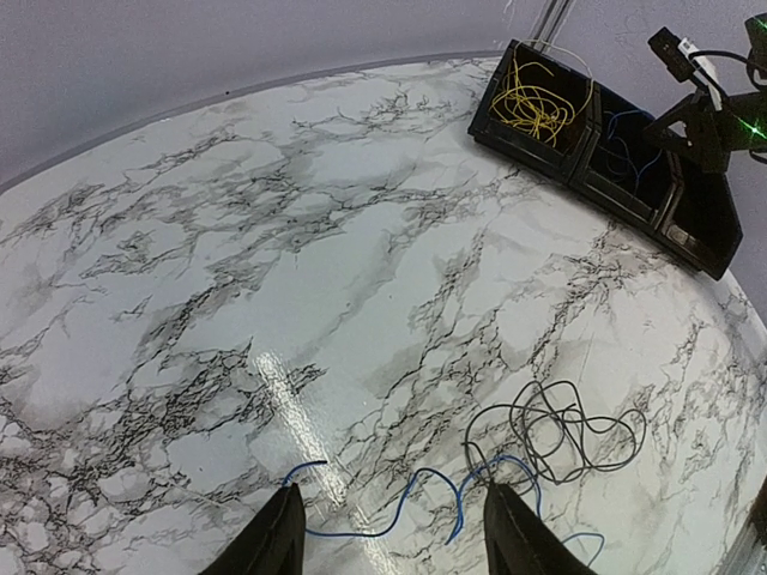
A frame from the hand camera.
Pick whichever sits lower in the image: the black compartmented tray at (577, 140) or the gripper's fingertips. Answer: the gripper's fingertips
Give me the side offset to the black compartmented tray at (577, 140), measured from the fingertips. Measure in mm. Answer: right 196
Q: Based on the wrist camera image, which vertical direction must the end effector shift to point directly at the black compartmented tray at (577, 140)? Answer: up
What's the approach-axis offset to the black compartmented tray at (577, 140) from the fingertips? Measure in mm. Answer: 353
